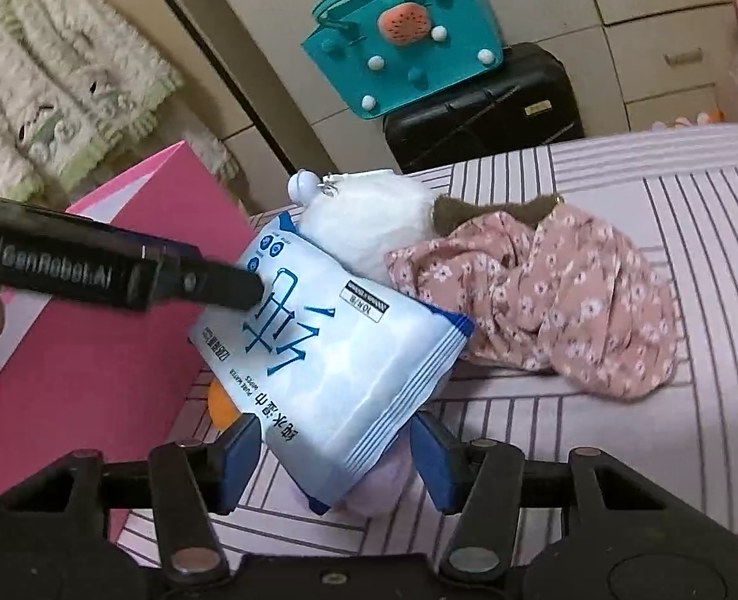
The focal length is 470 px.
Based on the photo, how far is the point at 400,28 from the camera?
0.663m

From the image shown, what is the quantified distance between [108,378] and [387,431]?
177 millimetres

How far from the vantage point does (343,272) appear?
0.572 feet

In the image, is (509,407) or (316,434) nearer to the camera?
(316,434)

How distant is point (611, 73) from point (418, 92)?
0.460 meters

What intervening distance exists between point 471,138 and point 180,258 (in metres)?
0.722

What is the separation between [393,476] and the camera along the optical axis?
6.31 inches

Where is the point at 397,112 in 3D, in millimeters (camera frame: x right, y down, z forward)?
(55, -338, 807)

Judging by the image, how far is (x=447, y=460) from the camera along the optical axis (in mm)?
96

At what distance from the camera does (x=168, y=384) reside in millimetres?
273

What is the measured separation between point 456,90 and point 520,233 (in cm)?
67.2

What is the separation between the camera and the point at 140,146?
108.0cm

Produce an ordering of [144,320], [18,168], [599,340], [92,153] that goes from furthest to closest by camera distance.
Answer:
[92,153], [18,168], [144,320], [599,340]

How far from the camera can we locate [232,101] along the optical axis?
1.138m

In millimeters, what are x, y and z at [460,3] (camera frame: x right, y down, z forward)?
(156, -478, 645)

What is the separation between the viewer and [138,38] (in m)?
0.910

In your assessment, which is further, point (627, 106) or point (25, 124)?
point (627, 106)

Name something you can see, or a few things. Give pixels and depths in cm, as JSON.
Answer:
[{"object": "floral cloth", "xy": [544, 297], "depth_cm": 15.1}, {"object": "striped bed", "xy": [721, 272], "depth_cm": 16.9}, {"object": "wipes pack", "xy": [335, 360], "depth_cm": 15.6}]
